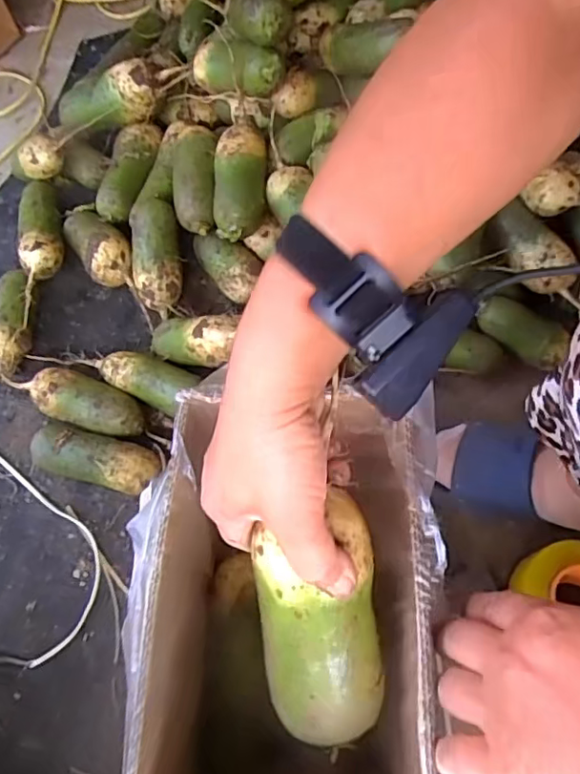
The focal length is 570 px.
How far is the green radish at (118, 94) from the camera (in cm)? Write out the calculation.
Edge pixels: (58, 118), (165, 92)
Physical size ~ 15.5 cm
Apparent size = sqrt((165 - 58)**2 + (118 - 92)**2) = 110 px
Depth = focal length * physical size / apparent size = 570 * 15.5 / 110 = 80.3 cm
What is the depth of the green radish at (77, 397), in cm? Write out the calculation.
Edge pixels: (31, 380), (144, 429)
Physical size ~ 15.2 cm
Apparent size = sqrt((144 - 31)**2 + (429 - 380)**2) = 123 px
Depth = focal length * physical size / apparent size = 570 * 15.2 / 123 = 70.4 cm
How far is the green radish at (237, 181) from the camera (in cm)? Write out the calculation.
Edge pixels: (240, 122), (238, 240)
Physical size ~ 15.1 cm
Apparent size = sqrt((240 - 238)**2 + (240 - 122)**2) = 118 px
Depth = focal length * physical size / apparent size = 570 * 15.1 / 118 = 72.9 cm
